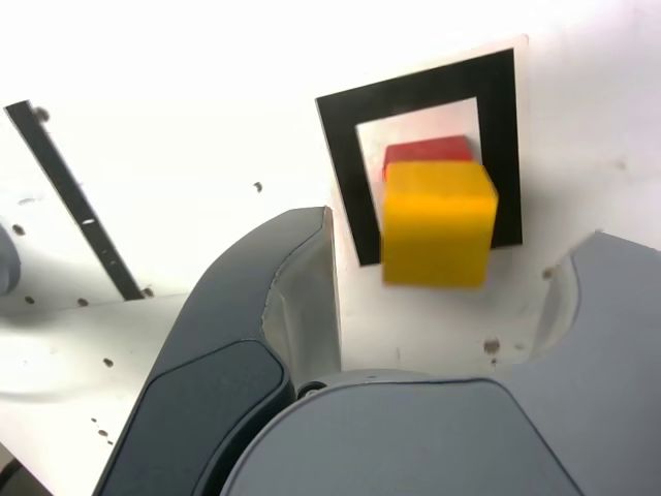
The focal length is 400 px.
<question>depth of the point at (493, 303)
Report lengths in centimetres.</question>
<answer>Roughly 25.7 cm.</answer>
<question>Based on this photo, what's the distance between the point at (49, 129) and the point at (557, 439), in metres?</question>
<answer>Best guess: 0.299 m.</answer>
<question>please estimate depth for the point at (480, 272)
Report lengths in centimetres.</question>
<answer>Close to 15.5 cm.</answer>
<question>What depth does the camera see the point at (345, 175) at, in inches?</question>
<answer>The depth is 9.1 in.</answer>
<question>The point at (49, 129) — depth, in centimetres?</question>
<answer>The depth is 24.8 cm.</answer>
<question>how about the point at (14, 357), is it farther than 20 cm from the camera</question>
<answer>yes</answer>
